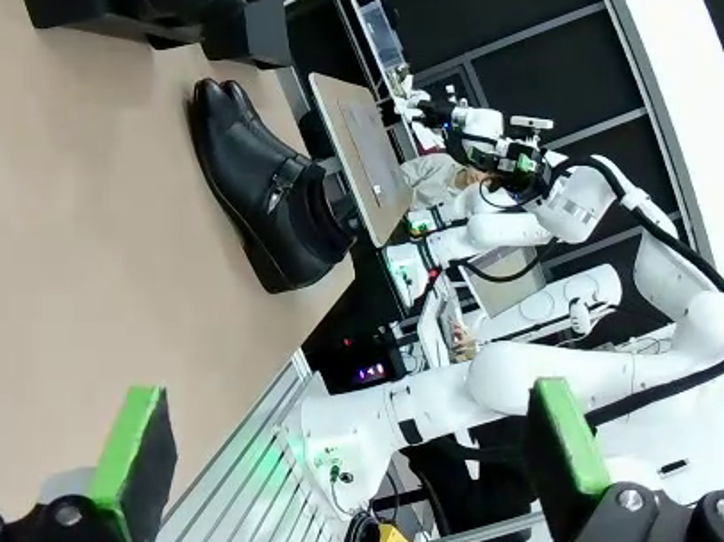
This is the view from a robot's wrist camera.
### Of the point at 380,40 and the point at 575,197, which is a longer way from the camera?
point at 380,40

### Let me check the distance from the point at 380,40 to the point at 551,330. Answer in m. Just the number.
2.70

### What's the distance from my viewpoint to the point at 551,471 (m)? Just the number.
0.13

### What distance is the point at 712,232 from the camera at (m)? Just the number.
4.11

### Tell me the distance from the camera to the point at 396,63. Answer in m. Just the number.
4.75

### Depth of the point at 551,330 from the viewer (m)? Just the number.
3.22

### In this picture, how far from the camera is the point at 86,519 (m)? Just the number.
0.10

